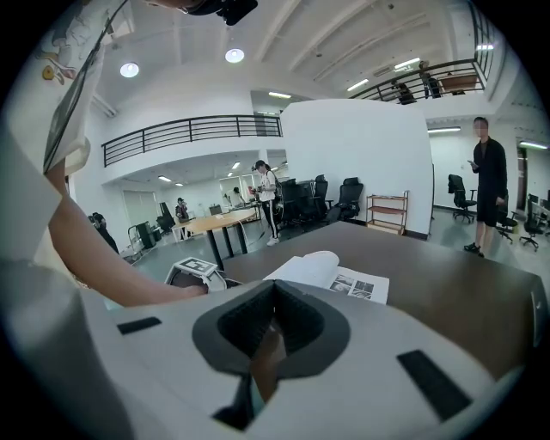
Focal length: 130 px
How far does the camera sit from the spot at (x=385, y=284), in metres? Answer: 0.285 metres
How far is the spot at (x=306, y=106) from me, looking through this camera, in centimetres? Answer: 298.5 centimetres
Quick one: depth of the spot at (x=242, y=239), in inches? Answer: 73.4 inches
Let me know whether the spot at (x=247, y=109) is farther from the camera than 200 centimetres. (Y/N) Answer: Y
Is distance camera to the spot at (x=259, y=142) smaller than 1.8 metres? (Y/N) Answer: N
